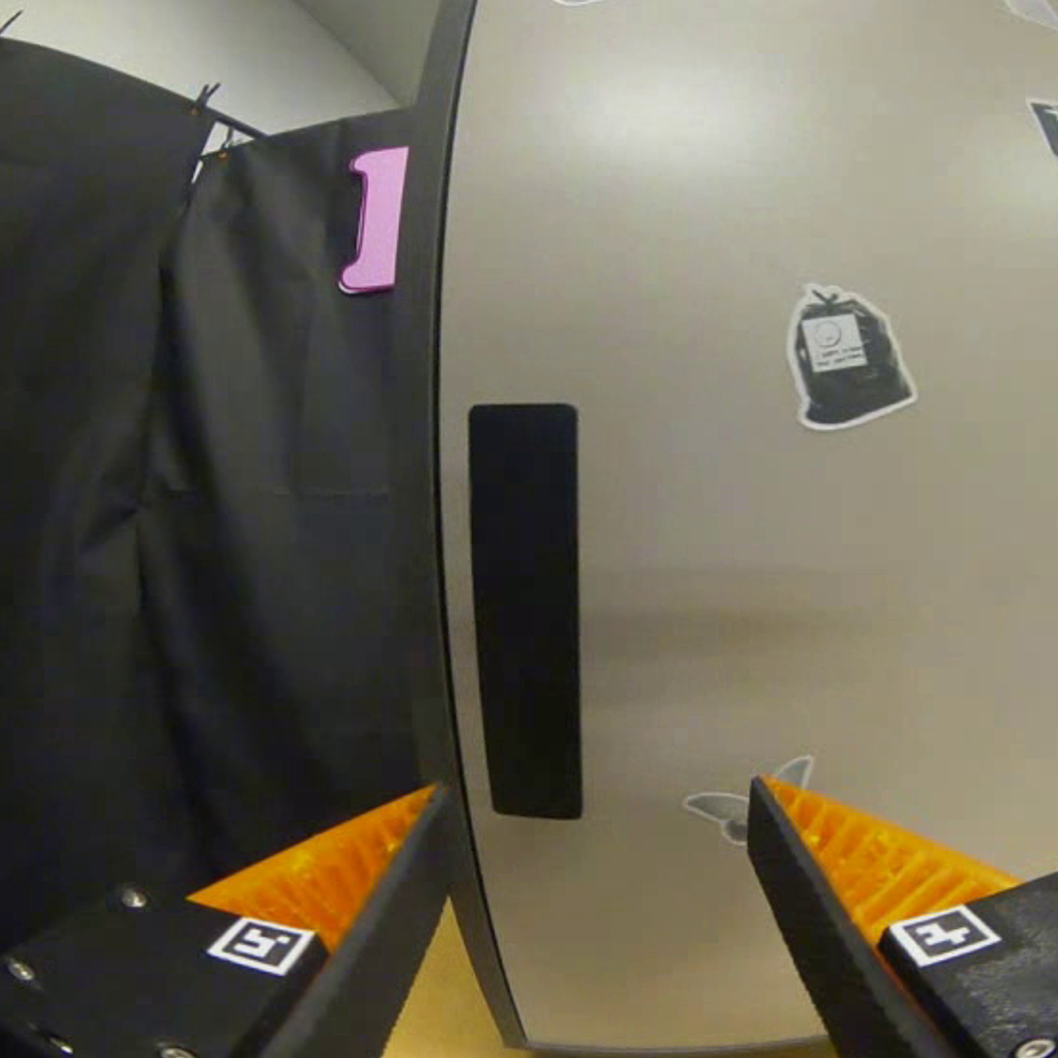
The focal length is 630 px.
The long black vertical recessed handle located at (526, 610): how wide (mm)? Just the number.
34
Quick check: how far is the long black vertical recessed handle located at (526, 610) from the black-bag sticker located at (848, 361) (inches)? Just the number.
5.4
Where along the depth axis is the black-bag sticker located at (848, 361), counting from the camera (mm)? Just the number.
185
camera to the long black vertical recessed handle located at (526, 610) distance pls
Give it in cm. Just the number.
19.9
